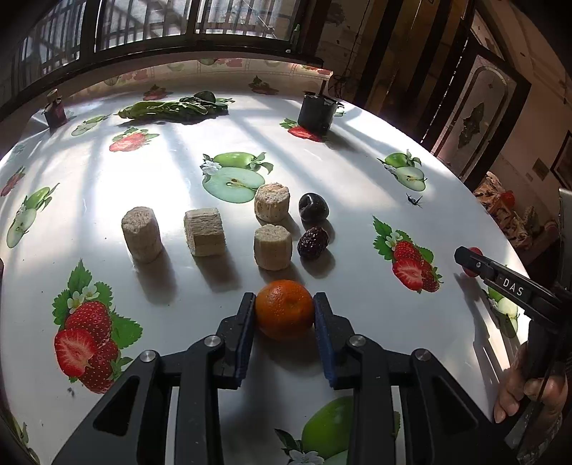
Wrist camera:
A list sorted from nearest to farthest from the camera puts the black cylindrical motor before the dark wrinkled date. Is that order wrong or correct?
Answer:
Wrong
Rotating the picture 90 degrees counterclockwise, which would sit farther left, the orange tangerine located at (285, 309) or the black cylindrical motor?
Answer:
The black cylindrical motor
Scanning the photo bottom row first and moving up, which gets encountered later, the orange tangerine located at (285, 309) or the black cylindrical motor?
Answer:
The black cylindrical motor
